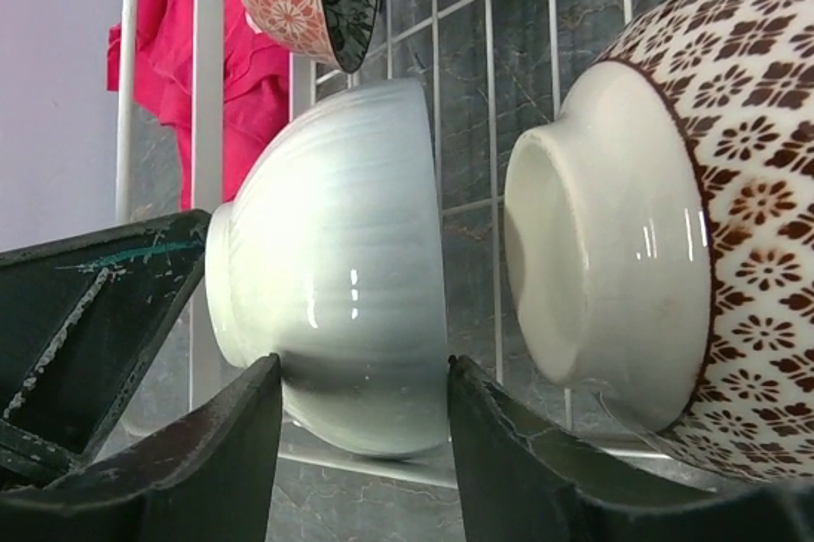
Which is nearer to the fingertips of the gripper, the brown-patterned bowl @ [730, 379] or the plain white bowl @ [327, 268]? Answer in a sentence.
The plain white bowl sits closer.

